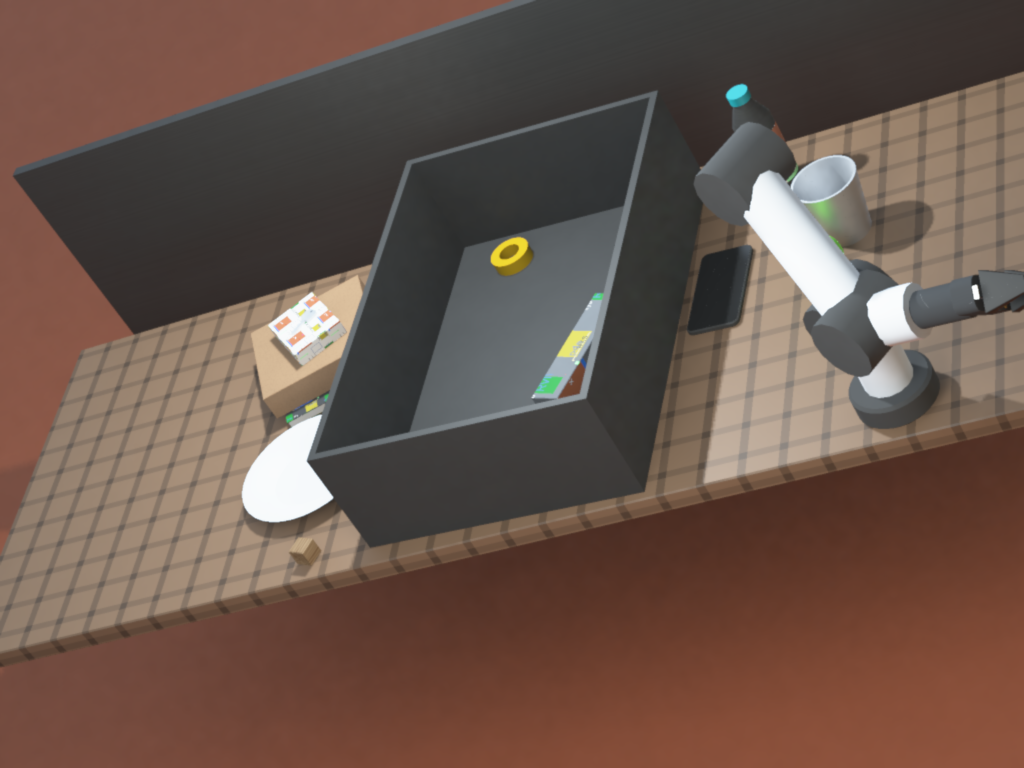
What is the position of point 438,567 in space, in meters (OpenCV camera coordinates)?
(-0.123, 0.307, 4.107)

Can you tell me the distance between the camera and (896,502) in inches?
146.19

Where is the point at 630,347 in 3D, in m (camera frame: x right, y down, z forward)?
(0.149, -0.046, 3.098)

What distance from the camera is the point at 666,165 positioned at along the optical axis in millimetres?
3334

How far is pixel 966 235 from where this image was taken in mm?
3111

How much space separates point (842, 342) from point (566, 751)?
3.906ft

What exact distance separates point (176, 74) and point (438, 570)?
2.182 m

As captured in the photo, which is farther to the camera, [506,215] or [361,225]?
[361,225]

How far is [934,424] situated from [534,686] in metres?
1.097

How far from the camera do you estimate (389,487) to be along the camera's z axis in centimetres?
312.8

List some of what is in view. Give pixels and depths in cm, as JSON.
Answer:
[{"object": "phone", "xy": [720, 290], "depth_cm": 325.2}, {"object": "box", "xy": [309, 332], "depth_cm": 350.7}]

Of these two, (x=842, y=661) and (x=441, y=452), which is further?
(x=842, y=661)

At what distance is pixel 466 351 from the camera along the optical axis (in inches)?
135.08

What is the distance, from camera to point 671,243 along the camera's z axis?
3.292 m

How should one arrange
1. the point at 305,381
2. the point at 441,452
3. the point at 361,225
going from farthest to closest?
the point at 361,225, the point at 305,381, the point at 441,452

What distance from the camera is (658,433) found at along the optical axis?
3.114 metres

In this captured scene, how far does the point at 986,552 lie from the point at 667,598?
51.5 cm

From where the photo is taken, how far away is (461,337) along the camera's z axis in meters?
3.461
